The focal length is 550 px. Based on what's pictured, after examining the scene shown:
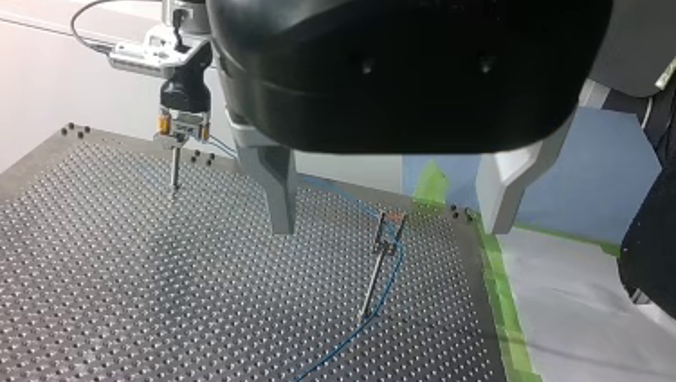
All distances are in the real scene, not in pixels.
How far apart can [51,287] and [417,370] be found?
18.42 inches

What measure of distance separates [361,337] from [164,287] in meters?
0.27

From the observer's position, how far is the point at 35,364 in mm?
580

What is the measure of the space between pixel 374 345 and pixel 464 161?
2.415 ft

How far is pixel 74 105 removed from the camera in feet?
5.01

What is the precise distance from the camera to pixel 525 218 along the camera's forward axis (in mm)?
1209

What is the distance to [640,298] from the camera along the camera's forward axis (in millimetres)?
1006

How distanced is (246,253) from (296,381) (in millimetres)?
272

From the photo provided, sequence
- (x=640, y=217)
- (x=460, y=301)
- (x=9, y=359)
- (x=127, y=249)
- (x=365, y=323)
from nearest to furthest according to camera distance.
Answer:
(x=9, y=359), (x=365, y=323), (x=127, y=249), (x=460, y=301), (x=640, y=217)

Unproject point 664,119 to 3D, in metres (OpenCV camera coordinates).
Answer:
(0.832, -0.181, 1.393)

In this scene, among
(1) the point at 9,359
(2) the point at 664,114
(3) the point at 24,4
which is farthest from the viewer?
(3) the point at 24,4

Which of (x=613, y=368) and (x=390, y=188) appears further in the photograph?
(x=390, y=188)

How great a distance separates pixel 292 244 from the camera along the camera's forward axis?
0.88 metres

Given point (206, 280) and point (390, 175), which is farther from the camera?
point (390, 175)

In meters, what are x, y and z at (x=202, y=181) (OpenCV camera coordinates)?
(-0.244, -0.018, 0.994)

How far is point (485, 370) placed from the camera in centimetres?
71.8

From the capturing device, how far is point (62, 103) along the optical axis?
5.009 feet

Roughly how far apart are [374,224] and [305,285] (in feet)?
0.79

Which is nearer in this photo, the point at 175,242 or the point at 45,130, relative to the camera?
the point at 175,242

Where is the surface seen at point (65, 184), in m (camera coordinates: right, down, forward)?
(-0.437, -0.010, 0.892)

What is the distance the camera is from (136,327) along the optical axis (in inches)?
25.83

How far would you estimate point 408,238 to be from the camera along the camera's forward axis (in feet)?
3.19

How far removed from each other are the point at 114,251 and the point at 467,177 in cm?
81.8
